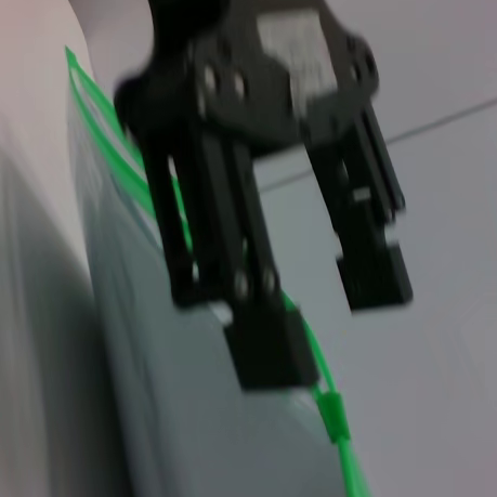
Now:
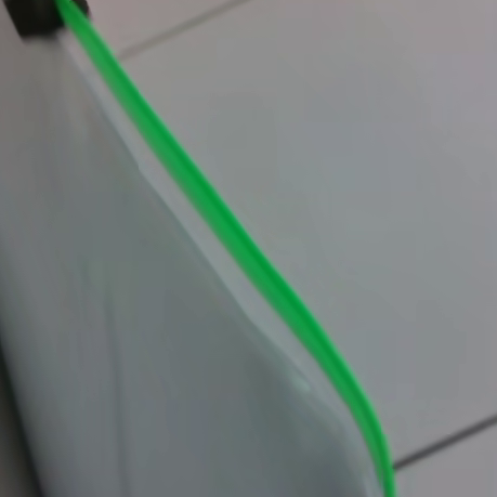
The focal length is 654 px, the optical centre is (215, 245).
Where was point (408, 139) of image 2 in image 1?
out of view
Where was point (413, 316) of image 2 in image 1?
out of view
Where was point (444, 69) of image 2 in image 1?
out of view
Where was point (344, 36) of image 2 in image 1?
out of view
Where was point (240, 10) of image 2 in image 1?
[402, 150]
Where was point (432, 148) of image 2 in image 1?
out of view
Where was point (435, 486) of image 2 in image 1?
out of view
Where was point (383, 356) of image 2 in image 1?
out of view
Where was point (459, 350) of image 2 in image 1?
out of view
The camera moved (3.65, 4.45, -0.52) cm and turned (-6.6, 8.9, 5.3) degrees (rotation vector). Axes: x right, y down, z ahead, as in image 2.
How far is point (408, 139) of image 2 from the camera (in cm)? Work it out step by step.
Same point in image 1: out of view, so can't triangulate
Estimated depth ≈ 46.2 cm
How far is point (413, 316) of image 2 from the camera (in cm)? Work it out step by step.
Same point in image 1: out of view, so can't triangulate
Estimated depth ≈ 41.2 cm
